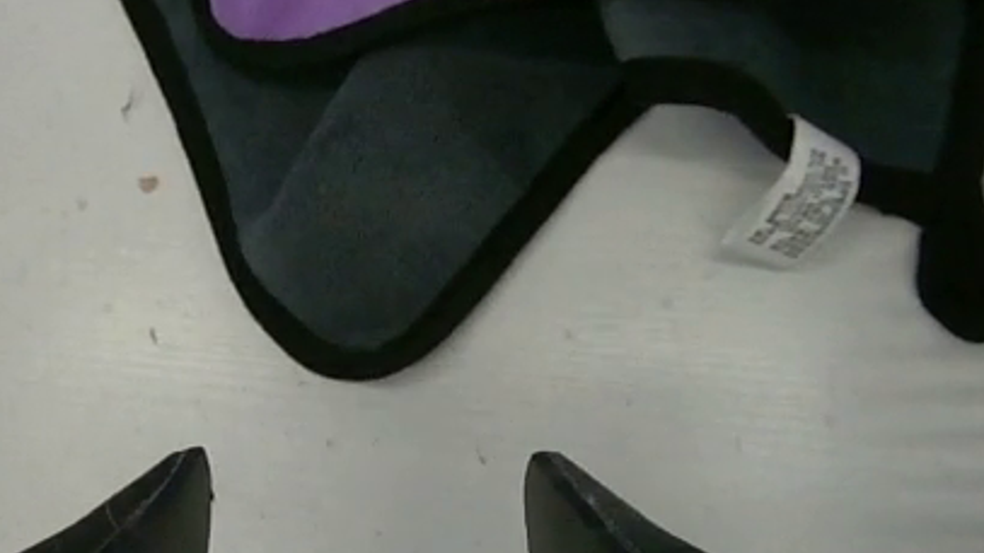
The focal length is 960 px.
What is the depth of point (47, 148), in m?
0.313
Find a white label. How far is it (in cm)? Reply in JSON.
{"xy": [815, 194], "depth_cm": 23.8}
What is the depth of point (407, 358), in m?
0.269
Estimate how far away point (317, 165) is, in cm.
27.0
